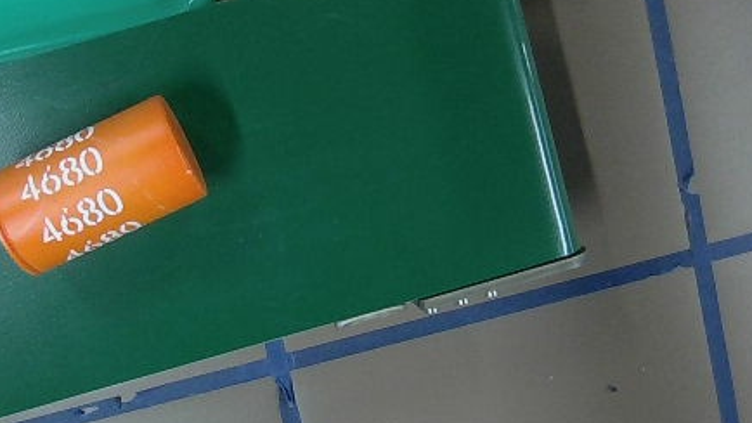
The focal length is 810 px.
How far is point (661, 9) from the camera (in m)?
0.42
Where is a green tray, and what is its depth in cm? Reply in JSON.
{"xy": [357, 104], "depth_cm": 35.2}
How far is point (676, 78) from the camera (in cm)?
42.8
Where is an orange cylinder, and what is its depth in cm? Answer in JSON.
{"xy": [120, 174], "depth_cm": 32.2}
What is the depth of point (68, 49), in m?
0.35
